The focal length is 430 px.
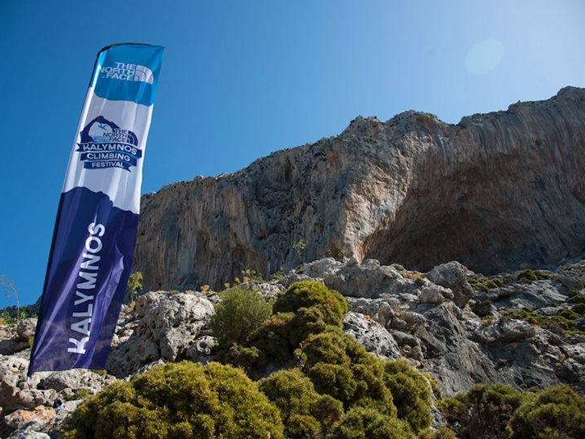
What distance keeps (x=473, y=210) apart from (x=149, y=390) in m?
60.8

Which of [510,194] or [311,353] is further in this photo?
[510,194]

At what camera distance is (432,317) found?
25266 millimetres

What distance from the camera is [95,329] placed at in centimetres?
952

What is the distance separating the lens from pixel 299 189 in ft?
202

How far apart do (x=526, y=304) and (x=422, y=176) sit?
22.8 meters

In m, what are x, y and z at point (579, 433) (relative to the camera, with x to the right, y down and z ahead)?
(7.34, 5.48, 11.31)

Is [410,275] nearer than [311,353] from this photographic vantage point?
No

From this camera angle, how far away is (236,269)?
6273 cm

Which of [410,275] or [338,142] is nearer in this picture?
[410,275]

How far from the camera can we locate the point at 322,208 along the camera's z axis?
5260cm

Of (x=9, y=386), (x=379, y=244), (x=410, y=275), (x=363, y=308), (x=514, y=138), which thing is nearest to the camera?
(x=9, y=386)

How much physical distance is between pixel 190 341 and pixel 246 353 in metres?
3.95

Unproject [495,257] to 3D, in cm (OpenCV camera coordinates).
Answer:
(2907, 540, 6286)

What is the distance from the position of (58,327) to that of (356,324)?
14.2 m

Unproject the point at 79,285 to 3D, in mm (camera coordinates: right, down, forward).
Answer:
(-4823, 1502, 9659)

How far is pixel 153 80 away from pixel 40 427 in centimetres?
990

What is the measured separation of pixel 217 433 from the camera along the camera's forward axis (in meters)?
10.0

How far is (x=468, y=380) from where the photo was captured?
22559 mm

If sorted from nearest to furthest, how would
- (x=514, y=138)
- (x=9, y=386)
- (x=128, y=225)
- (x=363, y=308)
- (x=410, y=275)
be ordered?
(x=128, y=225), (x=9, y=386), (x=363, y=308), (x=410, y=275), (x=514, y=138)

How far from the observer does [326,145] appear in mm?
60257

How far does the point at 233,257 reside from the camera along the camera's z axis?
210 feet

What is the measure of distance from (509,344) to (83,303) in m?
25.2
